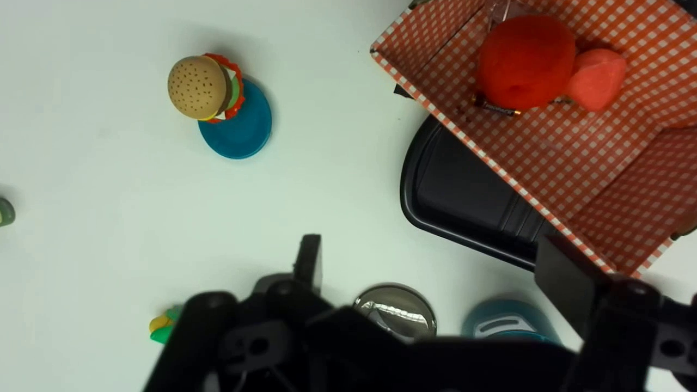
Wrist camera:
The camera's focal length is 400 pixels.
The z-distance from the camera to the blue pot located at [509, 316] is 40.8 cm.
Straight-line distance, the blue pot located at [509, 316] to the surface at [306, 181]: 27.5 cm.
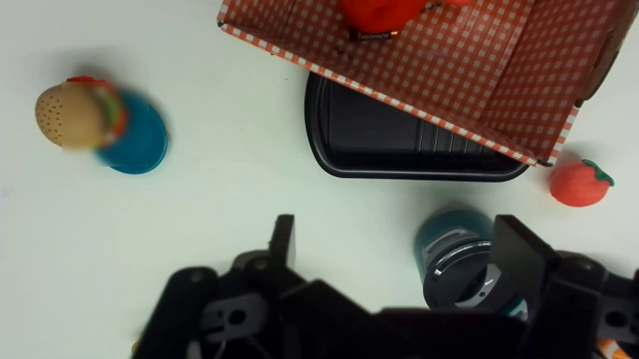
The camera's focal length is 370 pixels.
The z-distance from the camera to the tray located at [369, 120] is 41.5 cm.
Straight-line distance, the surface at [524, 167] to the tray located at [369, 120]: 17.8 cm.
